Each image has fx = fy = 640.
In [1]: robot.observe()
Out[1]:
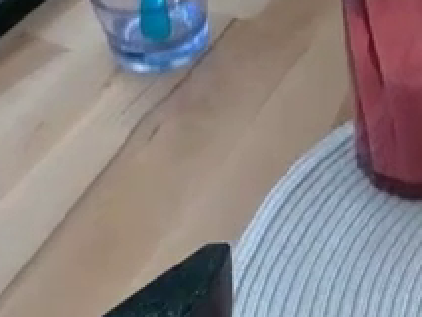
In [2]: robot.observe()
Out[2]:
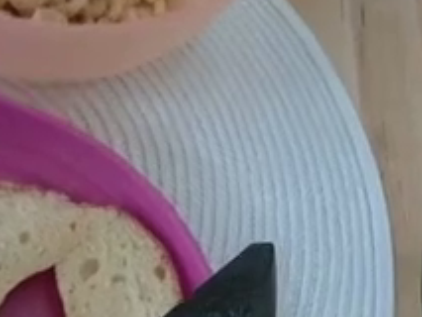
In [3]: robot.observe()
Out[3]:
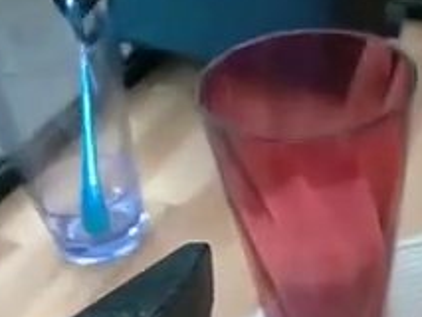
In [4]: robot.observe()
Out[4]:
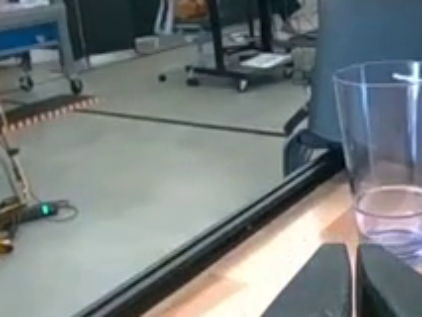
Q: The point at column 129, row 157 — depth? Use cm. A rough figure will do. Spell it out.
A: three hundred fifty-five centimetres
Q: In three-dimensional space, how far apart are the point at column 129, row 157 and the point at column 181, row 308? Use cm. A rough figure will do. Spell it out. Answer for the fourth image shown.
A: three hundred ten centimetres
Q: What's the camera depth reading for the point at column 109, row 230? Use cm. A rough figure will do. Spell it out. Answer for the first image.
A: thirty-one centimetres
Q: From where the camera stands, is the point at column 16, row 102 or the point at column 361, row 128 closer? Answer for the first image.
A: the point at column 361, row 128
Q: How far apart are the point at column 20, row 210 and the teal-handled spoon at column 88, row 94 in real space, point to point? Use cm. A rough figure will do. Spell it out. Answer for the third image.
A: sixteen centimetres
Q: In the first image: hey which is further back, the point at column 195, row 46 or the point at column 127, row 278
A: the point at column 195, row 46
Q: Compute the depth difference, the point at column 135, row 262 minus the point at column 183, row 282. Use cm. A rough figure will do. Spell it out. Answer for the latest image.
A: one hundred ninety centimetres
